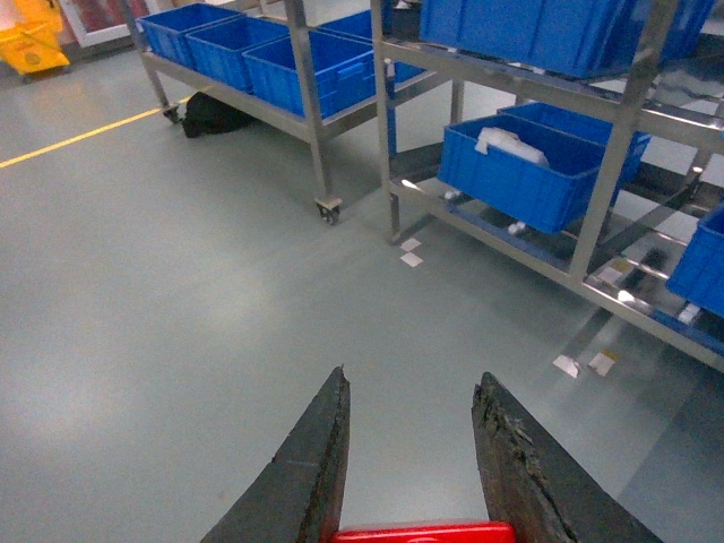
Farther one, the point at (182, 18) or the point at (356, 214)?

The point at (182, 18)

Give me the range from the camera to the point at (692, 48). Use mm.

1247 mm

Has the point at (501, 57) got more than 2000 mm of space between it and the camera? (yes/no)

No

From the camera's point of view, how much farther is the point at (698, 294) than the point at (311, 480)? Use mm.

923 mm

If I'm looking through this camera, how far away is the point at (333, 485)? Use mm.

84 mm

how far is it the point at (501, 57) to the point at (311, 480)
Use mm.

1099 mm

